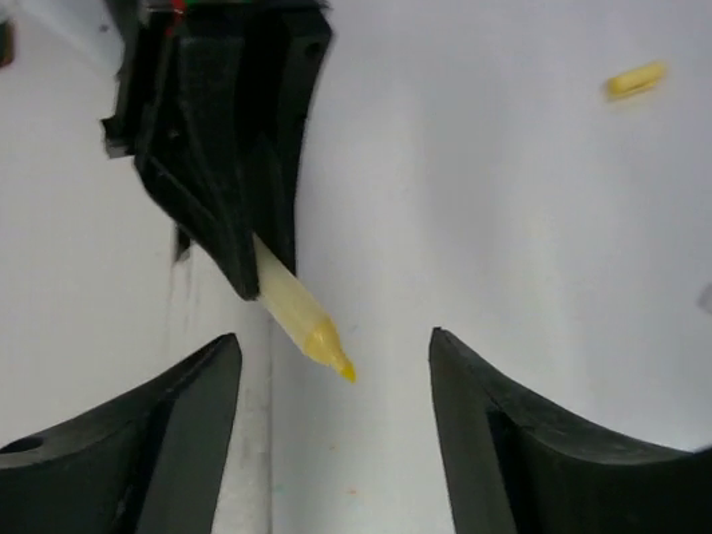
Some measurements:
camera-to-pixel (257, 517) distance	42.6 cm
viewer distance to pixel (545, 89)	48.0 cm
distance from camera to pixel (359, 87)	54.1 cm
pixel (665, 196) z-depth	42.0 cm
